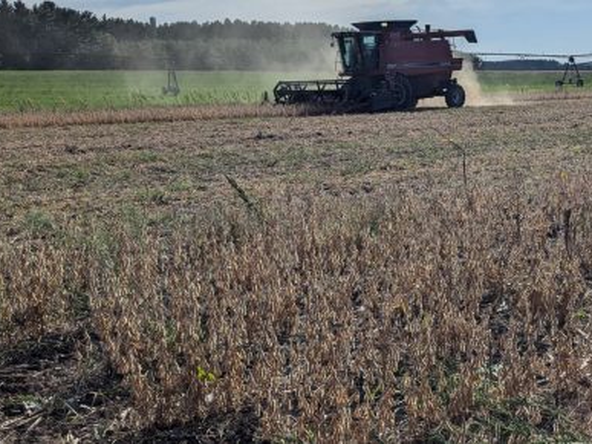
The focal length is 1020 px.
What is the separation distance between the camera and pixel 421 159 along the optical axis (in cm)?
1414

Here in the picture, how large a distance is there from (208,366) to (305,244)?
8.31 feet

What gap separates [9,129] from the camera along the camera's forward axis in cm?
2190

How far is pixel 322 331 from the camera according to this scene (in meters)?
5.35

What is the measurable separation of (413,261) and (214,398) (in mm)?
2296

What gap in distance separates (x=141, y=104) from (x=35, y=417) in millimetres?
24126

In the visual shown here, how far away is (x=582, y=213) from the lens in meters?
8.03

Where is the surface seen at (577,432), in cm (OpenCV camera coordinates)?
(113, 84, 404)

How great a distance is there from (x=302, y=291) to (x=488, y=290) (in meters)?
1.17

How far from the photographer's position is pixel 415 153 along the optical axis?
15058 mm

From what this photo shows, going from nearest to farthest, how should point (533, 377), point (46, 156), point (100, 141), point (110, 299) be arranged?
point (533, 377), point (110, 299), point (46, 156), point (100, 141)

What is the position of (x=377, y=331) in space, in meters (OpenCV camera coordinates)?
(0.43, 0.57, 5.34)

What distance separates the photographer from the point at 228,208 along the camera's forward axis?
8.67 metres

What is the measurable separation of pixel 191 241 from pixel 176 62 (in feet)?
200

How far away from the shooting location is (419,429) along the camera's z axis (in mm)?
4248

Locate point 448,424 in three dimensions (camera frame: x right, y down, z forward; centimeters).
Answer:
(62, 82, 410)

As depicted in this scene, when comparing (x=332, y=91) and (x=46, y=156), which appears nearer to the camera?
(x=46, y=156)

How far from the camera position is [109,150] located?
53.2ft

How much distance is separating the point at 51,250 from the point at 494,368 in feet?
11.1

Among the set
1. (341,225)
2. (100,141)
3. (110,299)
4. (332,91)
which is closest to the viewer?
(110,299)

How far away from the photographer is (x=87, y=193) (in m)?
11.6

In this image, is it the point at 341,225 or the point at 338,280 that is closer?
the point at 338,280

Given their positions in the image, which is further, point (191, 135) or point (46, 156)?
point (191, 135)
